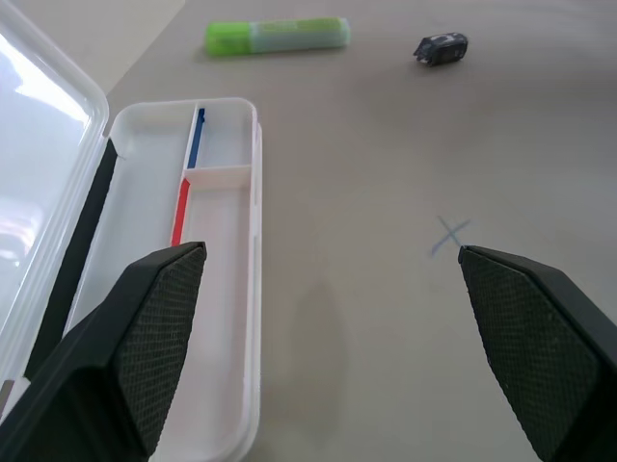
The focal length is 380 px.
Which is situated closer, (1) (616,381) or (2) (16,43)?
(1) (616,381)

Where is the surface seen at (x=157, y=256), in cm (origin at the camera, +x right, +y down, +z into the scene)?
(-3.4, 0.5, 8.6)

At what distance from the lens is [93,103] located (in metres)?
0.212

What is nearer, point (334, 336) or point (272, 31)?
point (334, 336)

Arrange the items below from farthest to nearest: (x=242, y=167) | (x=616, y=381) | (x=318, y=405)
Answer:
(x=242, y=167) > (x=318, y=405) > (x=616, y=381)

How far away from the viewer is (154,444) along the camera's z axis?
68mm

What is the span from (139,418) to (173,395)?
0.016 metres

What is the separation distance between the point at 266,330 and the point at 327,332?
25 millimetres

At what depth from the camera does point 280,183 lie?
0.203 meters

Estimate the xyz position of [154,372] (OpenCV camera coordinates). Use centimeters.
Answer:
(-2.8, 2.6, 6.9)

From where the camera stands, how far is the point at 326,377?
0.484 ft

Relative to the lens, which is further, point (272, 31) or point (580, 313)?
point (272, 31)

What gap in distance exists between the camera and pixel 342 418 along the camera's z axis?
0.454ft

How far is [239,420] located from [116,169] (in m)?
0.158

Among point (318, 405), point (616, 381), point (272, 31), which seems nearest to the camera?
point (616, 381)

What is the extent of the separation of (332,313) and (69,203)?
0.446ft

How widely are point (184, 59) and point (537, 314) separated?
308 millimetres

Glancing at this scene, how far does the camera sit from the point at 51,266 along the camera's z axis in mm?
162

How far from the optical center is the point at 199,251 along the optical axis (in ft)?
0.318

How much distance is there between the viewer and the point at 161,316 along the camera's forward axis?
71 millimetres

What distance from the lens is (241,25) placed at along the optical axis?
29.7 centimetres

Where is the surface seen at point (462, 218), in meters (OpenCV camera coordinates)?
(0.077, -0.007, 0.189)
